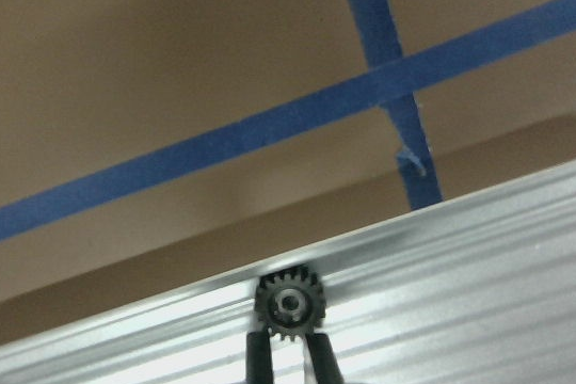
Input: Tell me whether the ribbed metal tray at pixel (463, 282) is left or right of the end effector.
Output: right
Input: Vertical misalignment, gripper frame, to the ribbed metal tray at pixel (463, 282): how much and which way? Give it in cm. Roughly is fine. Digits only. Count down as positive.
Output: -3
